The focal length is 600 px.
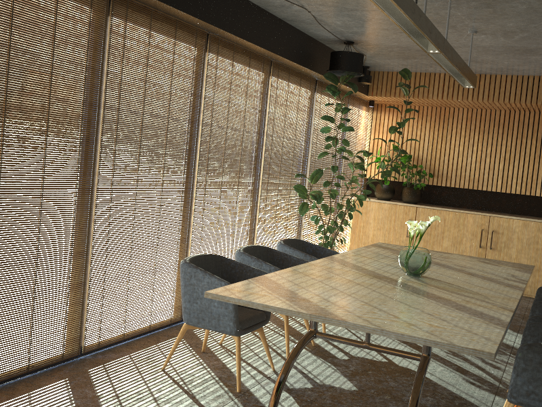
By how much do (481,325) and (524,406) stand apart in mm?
629

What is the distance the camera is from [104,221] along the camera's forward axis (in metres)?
5.21

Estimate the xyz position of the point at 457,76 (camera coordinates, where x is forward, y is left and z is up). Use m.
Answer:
(6.28, -1.98, 1.34)

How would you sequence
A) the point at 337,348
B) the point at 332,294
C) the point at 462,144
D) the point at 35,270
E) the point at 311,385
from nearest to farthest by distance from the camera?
the point at 332,294
the point at 35,270
the point at 311,385
the point at 337,348
the point at 462,144

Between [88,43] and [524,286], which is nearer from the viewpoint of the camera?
[88,43]

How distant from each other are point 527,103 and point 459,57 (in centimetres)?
389

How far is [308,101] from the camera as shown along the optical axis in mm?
8893

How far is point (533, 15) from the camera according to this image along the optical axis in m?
5.81

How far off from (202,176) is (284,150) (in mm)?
1988

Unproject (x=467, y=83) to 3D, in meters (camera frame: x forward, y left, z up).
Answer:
(6.67, -2.21, 1.35)

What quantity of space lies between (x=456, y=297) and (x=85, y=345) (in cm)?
309

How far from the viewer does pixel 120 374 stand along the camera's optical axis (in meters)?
4.88

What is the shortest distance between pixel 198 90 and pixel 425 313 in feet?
11.3

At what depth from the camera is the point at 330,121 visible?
27.4 feet

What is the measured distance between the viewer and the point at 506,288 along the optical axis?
5054 mm

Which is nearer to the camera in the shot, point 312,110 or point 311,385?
point 311,385

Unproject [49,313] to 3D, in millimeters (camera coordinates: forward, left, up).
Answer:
(4802, 1731, -856)

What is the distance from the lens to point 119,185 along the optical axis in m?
5.32

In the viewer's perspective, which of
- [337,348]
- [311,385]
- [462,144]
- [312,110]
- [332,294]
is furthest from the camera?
[462,144]

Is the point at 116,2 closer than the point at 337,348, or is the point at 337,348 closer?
the point at 116,2

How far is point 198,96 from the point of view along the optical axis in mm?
6213

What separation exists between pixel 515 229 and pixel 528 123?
1.91 m

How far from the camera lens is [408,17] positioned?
4.07 metres
